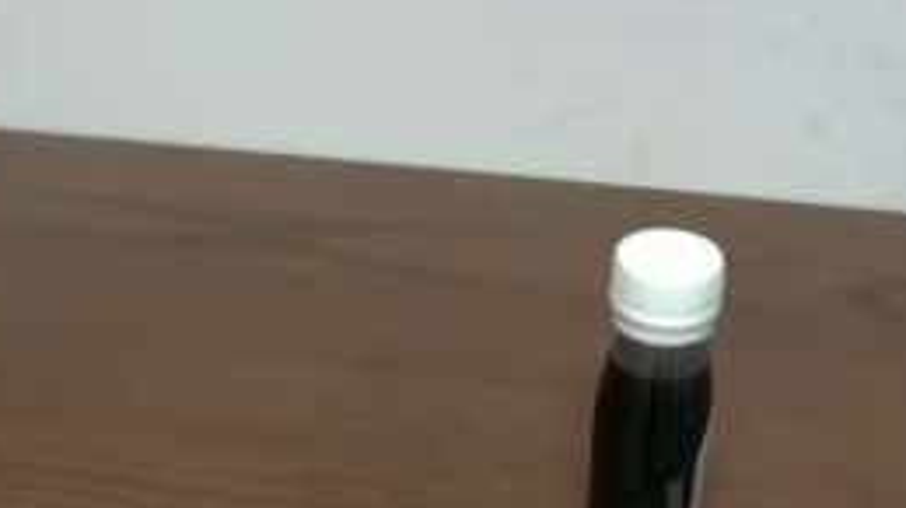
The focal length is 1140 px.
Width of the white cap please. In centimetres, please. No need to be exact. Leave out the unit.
3

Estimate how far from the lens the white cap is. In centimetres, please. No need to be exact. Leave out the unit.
30

